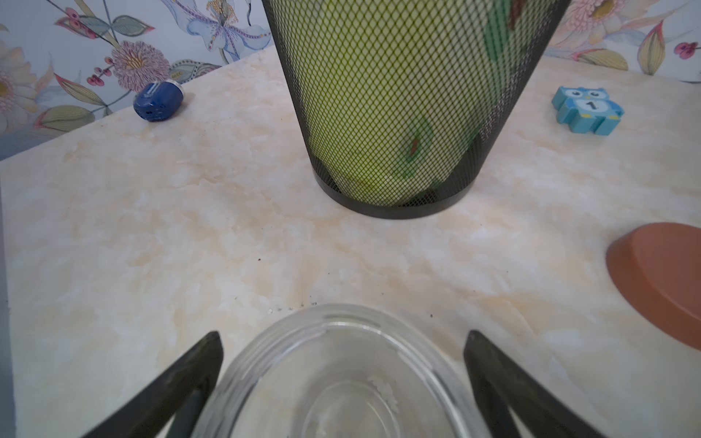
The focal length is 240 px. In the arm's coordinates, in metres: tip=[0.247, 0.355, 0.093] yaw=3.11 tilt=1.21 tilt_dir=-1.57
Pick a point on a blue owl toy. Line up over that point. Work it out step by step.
Blue owl toy: pixel (588, 111)
Where the gripper would land: (353, 387)
Error right in the image ≈ 0.268 m
Error up in the image ≈ 0.236 m
Image right, in the arm's axes = (cos(yaw), sin(yaw)) = (cos(3.11), sin(3.11)) = (-1.000, 0.032)
Image up, in the arm's axes = (-sin(yaw), cos(yaw)) = (-0.032, -1.000)
Move = error right × image right + error up × image up = 0.268 × (-1.000, 0.032) + 0.236 × (-0.032, -1.000) = (-0.276, -0.227) m
New position = tip + move = (0.247, 0.355) + (-0.276, -0.227) = (-0.029, 0.128) m
Length of the move = √((-0.276)² + (-0.227)²) = 0.357 m
Lined up already (within 0.02 m)? 0.357 ≥ 0.02, so no
